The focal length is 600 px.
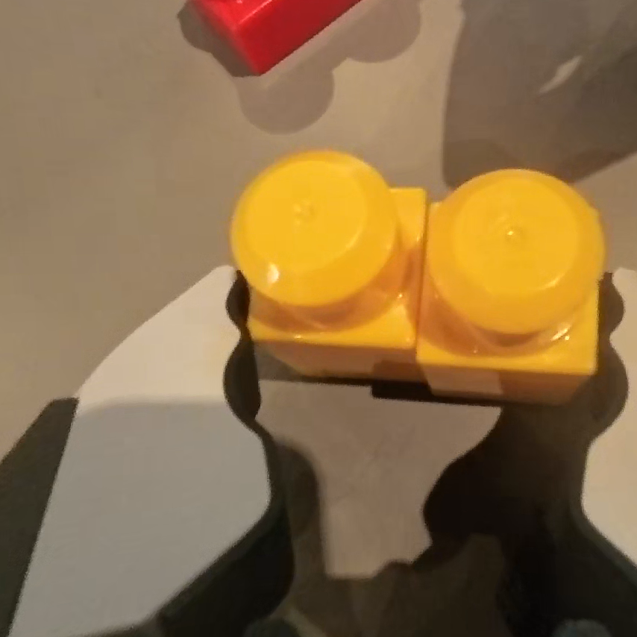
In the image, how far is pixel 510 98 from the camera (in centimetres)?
15.4

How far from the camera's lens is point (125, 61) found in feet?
0.618

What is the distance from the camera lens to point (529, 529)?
4.94 inches

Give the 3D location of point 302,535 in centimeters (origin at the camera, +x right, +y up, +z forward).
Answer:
(-0.2, -4.9, 13.8)

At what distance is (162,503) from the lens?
0.255 ft

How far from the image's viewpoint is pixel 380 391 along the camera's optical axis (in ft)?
0.467

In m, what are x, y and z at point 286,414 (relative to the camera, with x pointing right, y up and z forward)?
(-0.006, -0.023, 0.147)

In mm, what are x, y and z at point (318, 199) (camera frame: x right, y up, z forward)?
(1, 19, 96)

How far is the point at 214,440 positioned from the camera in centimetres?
8.6

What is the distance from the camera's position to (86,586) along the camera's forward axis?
2.74 inches

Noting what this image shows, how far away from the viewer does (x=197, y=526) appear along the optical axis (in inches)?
2.92

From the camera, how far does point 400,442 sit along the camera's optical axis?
0.138 m
